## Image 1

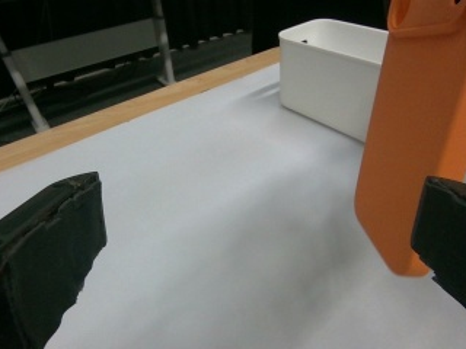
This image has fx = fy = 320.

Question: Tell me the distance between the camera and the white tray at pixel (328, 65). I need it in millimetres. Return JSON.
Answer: {"value_mm": 344}

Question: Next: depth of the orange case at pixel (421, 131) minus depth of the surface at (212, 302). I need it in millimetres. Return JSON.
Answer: {"value_mm": -88}

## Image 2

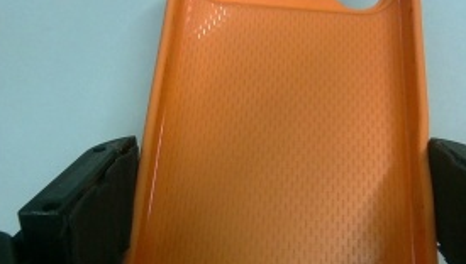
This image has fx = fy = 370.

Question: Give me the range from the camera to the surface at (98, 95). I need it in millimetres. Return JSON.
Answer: {"value_mm": 157}

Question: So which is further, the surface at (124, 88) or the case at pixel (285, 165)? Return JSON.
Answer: {"value": "surface at (124, 88)"}

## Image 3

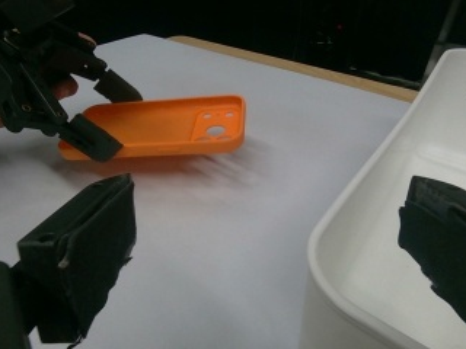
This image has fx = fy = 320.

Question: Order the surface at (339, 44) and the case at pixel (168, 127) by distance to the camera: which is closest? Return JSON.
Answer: {"value": "case at pixel (168, 127)"}

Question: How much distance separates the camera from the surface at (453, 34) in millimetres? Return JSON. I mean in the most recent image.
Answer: {"value_mm": 1393}

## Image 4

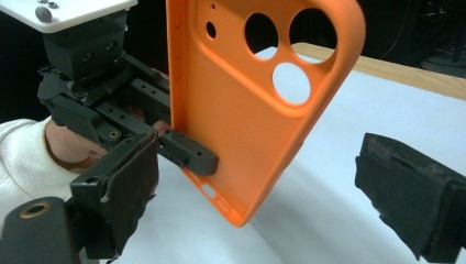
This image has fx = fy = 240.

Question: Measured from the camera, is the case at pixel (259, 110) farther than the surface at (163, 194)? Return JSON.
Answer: {"value": false}

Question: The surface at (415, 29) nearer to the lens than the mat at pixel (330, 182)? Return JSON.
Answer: {"value": false}

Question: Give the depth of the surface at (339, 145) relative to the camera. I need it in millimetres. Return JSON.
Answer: {"value_mm": 317}

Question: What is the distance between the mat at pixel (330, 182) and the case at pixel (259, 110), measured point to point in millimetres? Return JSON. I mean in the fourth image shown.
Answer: {"value_mm": 215}

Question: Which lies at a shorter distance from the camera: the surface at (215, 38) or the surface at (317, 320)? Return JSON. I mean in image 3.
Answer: {"value": "surface at (317, 320)"}

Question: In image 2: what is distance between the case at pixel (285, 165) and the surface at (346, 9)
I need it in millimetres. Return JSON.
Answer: {"value_mm": 52}

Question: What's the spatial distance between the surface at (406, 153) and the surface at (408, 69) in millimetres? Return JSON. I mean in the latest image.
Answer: {"value_mm": 494}

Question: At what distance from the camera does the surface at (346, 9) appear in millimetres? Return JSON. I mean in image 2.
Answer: {"value_mm": 110}

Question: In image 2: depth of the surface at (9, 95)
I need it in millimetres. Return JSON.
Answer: {"value_mm": 160}

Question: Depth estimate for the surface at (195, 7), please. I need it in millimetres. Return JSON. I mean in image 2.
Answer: {"value_mm": 112}

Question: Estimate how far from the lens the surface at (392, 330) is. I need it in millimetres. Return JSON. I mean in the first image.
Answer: {"value_mm": 208}

